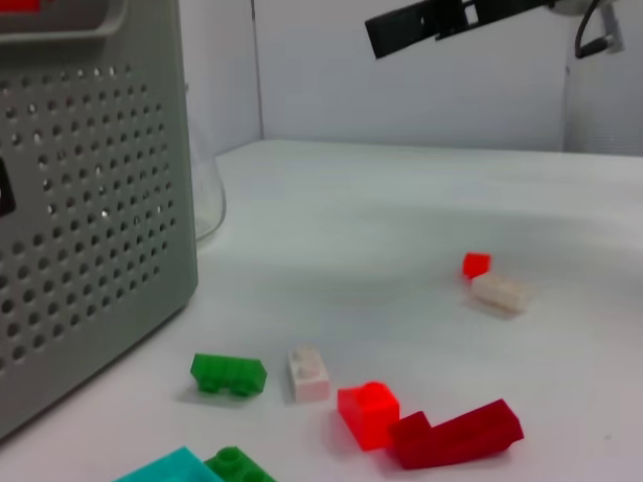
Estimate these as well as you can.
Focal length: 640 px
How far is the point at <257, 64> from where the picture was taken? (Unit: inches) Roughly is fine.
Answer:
34
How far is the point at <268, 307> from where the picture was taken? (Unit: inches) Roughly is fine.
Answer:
15
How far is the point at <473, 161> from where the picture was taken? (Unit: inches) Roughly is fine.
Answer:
28
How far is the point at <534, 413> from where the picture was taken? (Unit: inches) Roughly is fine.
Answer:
11
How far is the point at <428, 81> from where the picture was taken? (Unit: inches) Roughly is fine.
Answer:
31
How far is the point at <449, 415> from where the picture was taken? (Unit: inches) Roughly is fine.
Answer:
11
